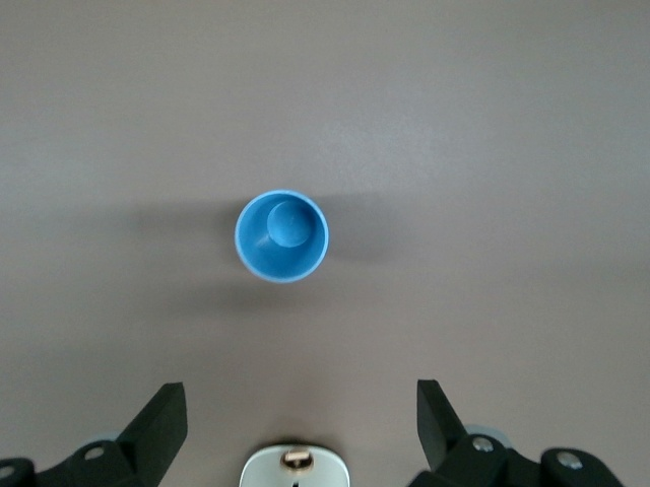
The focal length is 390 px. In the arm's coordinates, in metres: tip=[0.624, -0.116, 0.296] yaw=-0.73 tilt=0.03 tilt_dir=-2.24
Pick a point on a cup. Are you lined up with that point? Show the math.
Cup: pixel (280, 230)
Spot straight below the gripper: (315, 260)
Offset right in the picture ≈ -0.038 m
Offset up in the picture ≈ 0.035 m
Picture right, in the arm's axes = (cos(yaw), sin(yaw)) = (cos(-0.73), sin(-0.73)) = (0.745, -0.667)
Picture up, in the arm's axes = (-sin(yaw), cos(yaw)) = (0.667, 0.745)
Move = offset right × picture right + offset up × picture up = -0.038 × (0.745, -0.667) + 0.035 × (0.667, 0.745) = (-0.005, 0.051) m
Target = tip + move = (0.624, -0.116) + (-0.005, 0.051) = (0.619, -0.065) m
Length of the move = √((-0.005)² + 0.051²) = 0.051 m
Lined up (within 0.02 m)? 0.051 ≥ 0.02, so no
